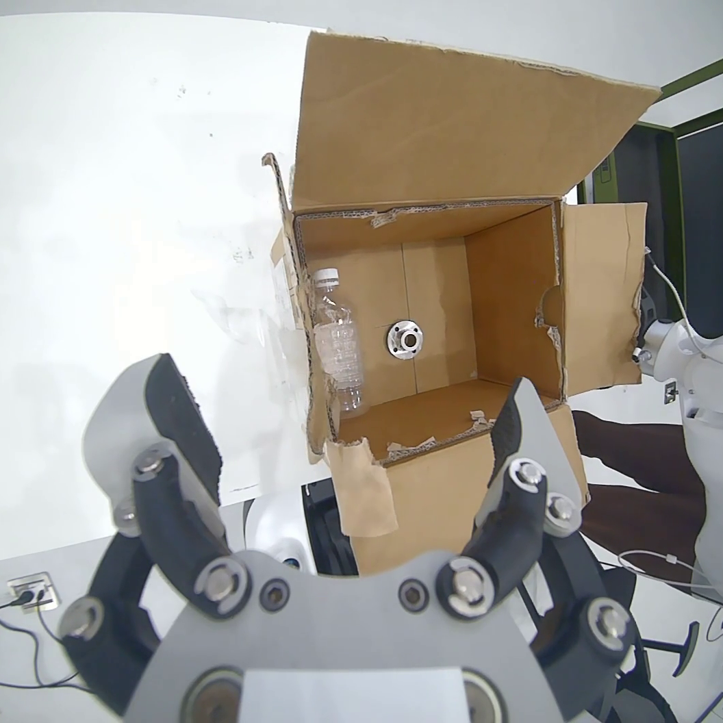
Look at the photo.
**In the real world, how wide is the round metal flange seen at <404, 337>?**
Approx. 5.3 cm

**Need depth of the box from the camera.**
Approx. 25.2 cm

